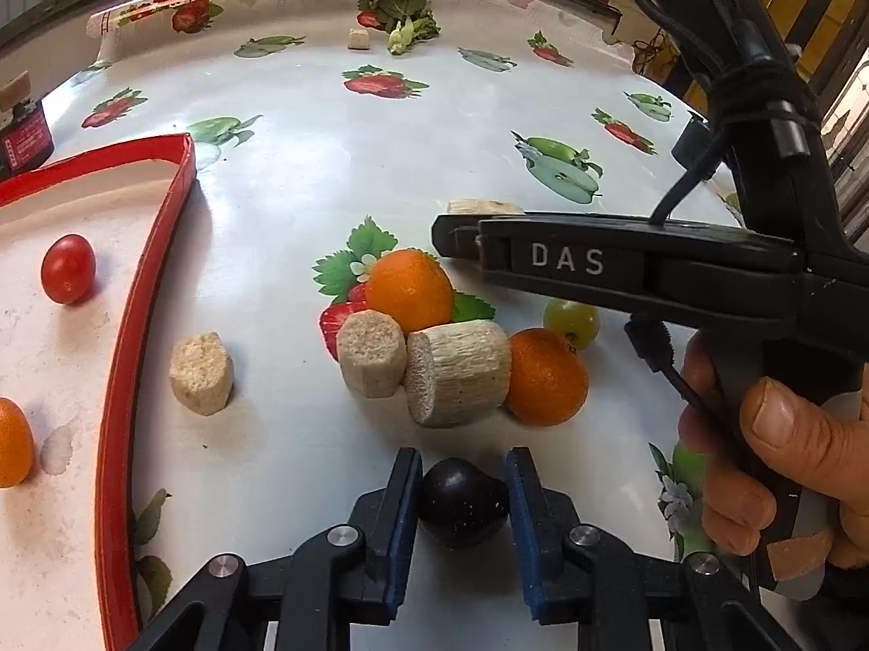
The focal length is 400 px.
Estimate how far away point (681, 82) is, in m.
1.031
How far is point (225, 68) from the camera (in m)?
0.270
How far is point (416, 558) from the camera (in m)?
0.118
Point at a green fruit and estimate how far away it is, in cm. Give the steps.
Location: (578, 321)
Endpoints: (548, 302), (596, 335)
Apparent size = √((596 - 548)² + (335 - 302)²) = 58 px
Physical size ≈ 2.5 cm
Distance from the camera = focal length · physical size / apparent size = 400 · 2.5 / 58 = 17.2 cm
